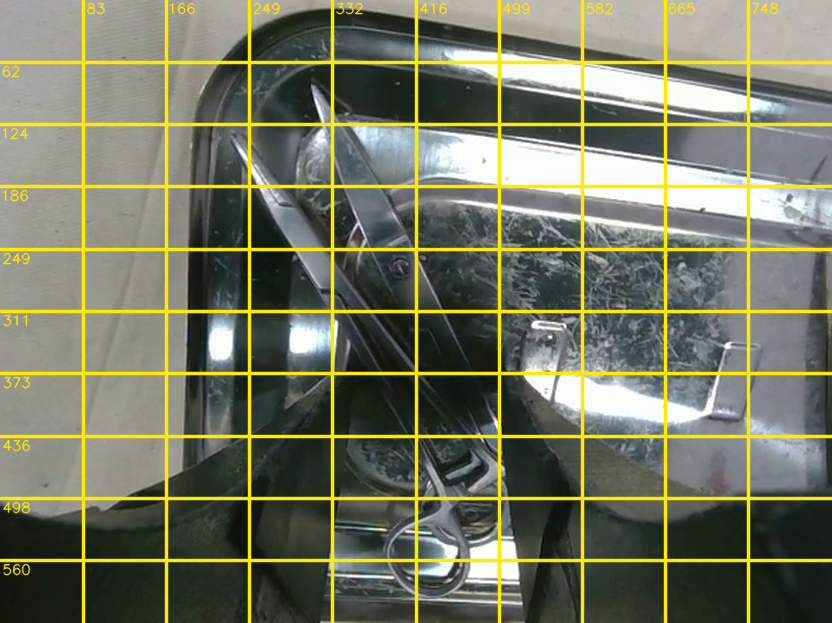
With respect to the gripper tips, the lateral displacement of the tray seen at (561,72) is 3.4 centimeters to the right.
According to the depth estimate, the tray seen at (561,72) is 13.5 centimeters from the camera.
